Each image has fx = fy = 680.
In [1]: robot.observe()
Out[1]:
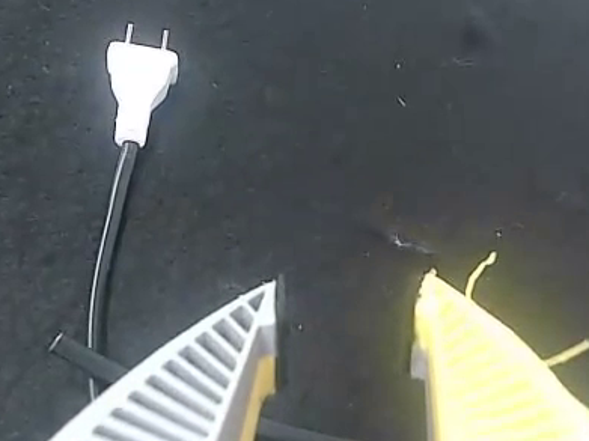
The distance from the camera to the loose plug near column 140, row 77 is 23.7 centimeters.
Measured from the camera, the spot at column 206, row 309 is 20.5 centimeters away.
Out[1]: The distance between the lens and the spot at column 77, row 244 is 20.9 centimeters.
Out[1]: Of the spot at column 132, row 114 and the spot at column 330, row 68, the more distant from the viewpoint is the spot at column 330, row 68.
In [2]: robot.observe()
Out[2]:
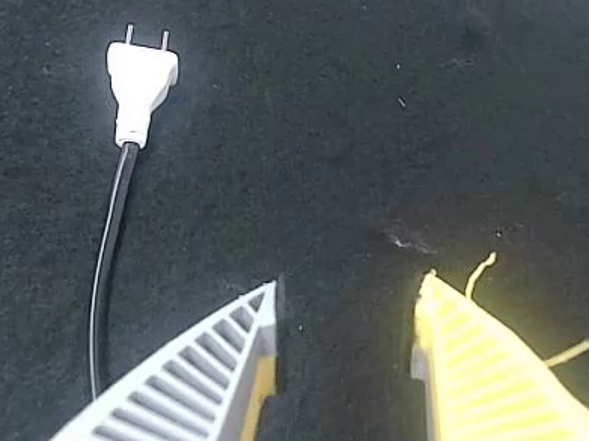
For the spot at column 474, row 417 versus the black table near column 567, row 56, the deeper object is the black table near column 567, row 56.
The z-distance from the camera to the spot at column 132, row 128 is 22.8 centimeters.
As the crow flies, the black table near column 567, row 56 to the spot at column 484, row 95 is 5.6 centimeters.
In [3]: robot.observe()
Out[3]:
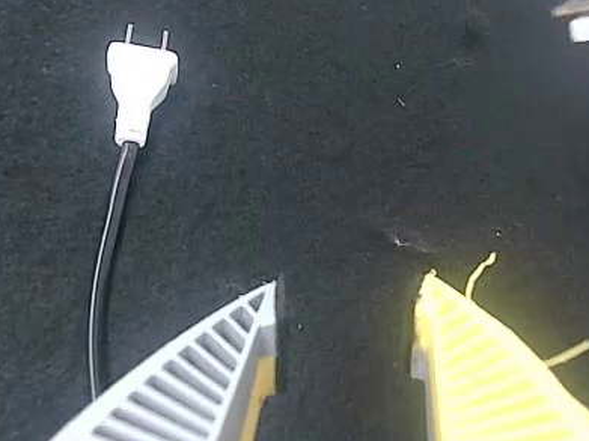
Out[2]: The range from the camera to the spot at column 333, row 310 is 21.2 centimeters.
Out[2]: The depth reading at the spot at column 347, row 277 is 21.9 centimeters.
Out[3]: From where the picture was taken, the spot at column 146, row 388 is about 9.9 centimeters away.
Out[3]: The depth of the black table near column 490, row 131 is 26.7 centimeters.
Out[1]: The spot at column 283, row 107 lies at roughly 25.5 centimeters from the camera.
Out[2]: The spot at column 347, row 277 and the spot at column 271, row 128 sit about 6.4 centimeters from each other.
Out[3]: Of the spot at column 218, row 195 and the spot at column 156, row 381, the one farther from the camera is the spot at column 218, row 195.
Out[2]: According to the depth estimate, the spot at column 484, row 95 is 27.8 centimeters from the camera.
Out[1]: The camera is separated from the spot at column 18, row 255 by 20.5 centimeters.
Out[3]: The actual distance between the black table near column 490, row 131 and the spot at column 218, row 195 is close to 11.3 centimeters.
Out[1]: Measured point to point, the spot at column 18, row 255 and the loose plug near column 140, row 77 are 7.1 centimeters apart.
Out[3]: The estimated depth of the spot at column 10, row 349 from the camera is 19.0 centimeters.
